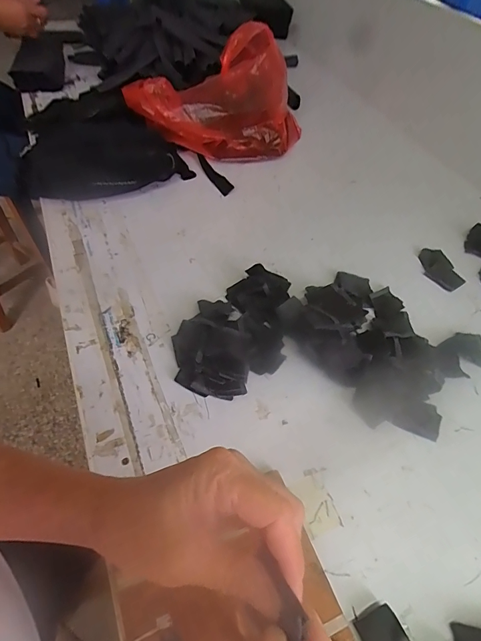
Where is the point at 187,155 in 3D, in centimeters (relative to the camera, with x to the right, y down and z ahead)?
(-11.4, -35.2, 83.4)

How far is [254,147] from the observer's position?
85.3 cm

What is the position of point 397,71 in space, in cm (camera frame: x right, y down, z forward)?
(36.9, -58.8, 92.0)

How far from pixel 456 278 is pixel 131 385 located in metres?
0.55

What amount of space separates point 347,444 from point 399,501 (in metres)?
0.08

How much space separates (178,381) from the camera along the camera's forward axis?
0.48 m

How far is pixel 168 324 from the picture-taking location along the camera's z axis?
0.55 metres

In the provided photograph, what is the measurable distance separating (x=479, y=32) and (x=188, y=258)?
715 millimetres

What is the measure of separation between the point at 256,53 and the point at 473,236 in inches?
20.35

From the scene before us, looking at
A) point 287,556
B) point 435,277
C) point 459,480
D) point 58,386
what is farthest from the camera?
point 58,386

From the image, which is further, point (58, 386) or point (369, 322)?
point (58, 386)

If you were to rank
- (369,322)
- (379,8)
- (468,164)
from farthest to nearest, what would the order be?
(379,8) > (468,164) > (369,322)

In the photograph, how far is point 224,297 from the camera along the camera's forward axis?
58.4 centimetres

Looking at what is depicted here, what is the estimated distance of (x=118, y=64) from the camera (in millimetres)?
931

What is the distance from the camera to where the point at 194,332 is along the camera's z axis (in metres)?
0.52

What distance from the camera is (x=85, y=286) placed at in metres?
0.58

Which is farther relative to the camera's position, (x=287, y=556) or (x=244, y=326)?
(x=244, y=326)

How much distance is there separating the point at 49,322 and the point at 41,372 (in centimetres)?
25.7

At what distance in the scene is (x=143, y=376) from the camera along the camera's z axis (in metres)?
0.49

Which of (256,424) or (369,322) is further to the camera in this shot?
(369,322)

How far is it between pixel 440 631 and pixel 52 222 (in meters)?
0.75

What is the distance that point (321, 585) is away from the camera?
353mm

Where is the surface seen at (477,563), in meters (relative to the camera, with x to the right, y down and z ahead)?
(0.238, 0.243, 0.391)
